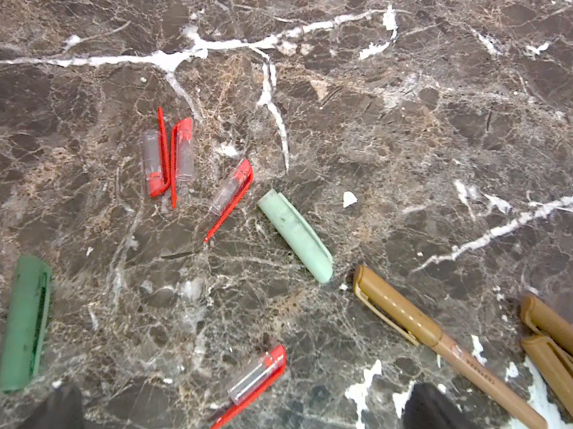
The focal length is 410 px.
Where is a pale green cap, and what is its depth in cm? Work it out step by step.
Position in the image: (294, 235)
Edge pixels: (266, 193), (332, 276)
Apparent size = sqrt((332 - 266)^2 + (276 - 193)^2) = 106 px
Actual size: about 5.8 cm
Distance = focal length * actual size / apparent size = 410 * 5.8 / 106 = 22.4 cm
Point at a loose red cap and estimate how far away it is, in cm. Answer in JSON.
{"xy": [252, 383], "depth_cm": 21.3}
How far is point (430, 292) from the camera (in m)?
0.254
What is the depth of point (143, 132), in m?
0.246
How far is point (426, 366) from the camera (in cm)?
24.0
